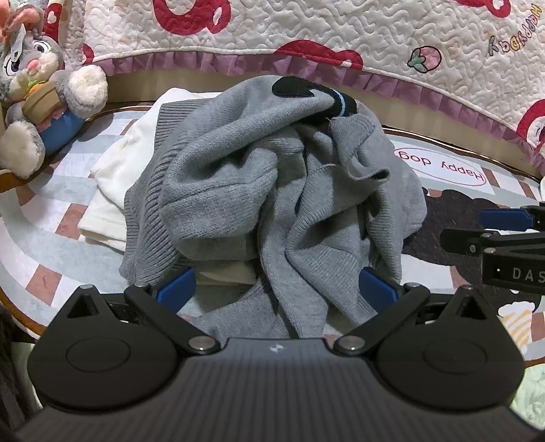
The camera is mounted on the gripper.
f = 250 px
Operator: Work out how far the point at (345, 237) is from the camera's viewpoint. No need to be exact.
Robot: 26 cm.
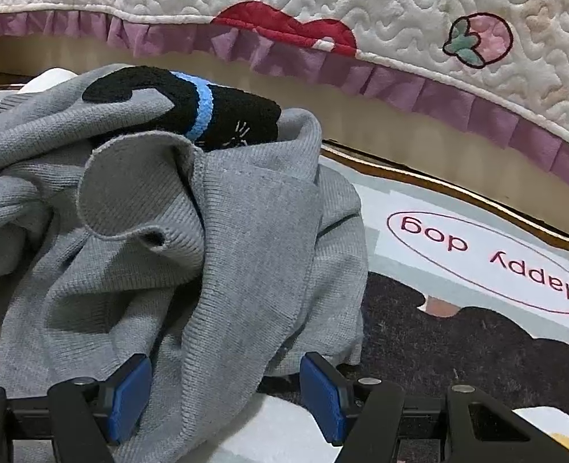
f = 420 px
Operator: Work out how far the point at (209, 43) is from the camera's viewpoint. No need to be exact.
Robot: 52 cm.
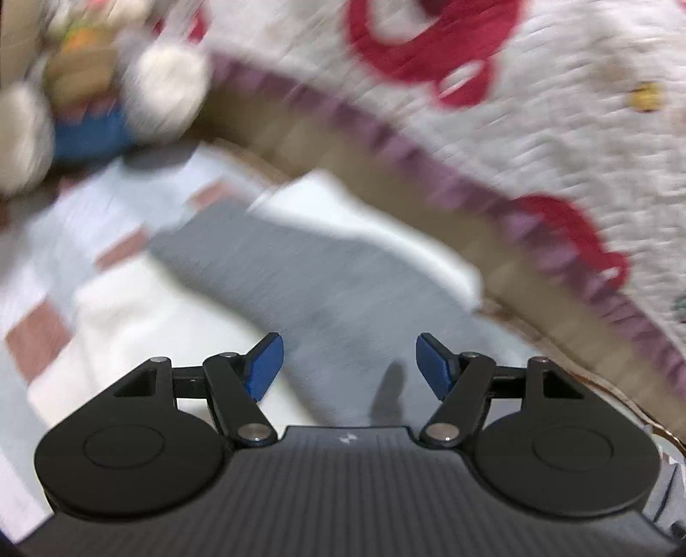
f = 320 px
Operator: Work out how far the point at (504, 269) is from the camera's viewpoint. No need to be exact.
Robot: 36 cm.
